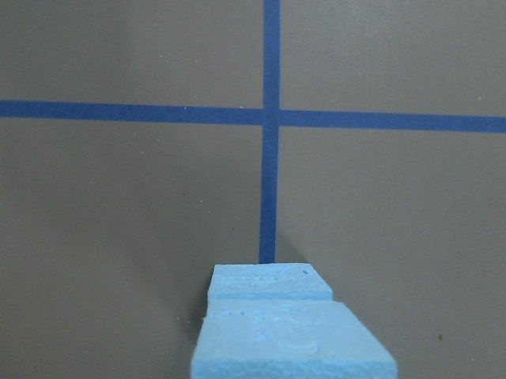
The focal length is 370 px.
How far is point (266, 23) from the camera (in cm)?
22.1
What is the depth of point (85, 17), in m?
0.215
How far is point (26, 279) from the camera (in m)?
0.220
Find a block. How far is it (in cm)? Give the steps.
Pixel: (274, 280)
Opposite edges: (211, 283), (324, 281)
Span in the image = √((324 − 211)² + (283 − 281)²) = 113 px
Physical span ≈ 5.8 cm
Distance = focal length × physical span / span in the image = 370 × 5.8 / 113 = 19.0 cm
